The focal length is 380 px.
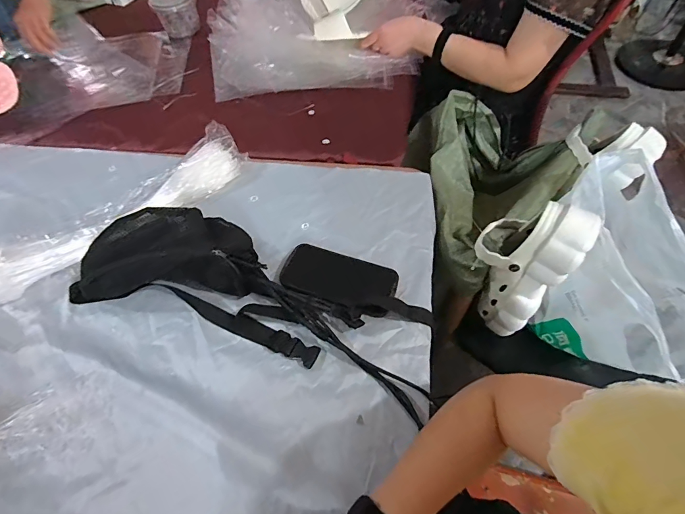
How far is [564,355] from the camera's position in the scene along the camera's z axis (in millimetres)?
703

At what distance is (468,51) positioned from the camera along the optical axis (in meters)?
0.81

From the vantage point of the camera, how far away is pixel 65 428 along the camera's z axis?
0.45 meters

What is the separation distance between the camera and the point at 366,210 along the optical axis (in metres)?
0.63

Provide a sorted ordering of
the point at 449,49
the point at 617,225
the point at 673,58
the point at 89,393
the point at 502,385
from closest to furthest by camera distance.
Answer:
the point at 502,385 → the point at 89,393 → the point at 617,225 → the point at 449,49 → the point at 673,58

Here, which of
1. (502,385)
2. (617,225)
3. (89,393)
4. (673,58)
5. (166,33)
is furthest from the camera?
(673,58)

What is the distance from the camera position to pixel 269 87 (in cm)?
83.3

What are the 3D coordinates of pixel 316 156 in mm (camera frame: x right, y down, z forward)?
(-49, -190, 731)

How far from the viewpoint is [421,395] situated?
462 mm

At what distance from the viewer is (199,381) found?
0.48m

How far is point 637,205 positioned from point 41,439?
0.91 meters

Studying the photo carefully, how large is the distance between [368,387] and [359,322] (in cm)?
8.6

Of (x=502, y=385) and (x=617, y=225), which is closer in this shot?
(x=502, y=385)

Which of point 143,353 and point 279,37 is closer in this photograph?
point 143,353

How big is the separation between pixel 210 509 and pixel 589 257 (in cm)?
62.2

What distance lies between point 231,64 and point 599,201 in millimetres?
764

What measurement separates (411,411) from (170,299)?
0.37 meters

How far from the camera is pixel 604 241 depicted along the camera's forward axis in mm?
567

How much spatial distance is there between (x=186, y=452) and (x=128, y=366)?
0.470 ft

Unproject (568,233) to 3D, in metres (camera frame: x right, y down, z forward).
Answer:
(0.296, -0.031, 0.495)

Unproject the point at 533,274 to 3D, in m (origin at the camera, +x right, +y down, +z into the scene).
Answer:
(0.284, 0.026, 0.559)

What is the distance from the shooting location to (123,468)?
1.394 feet
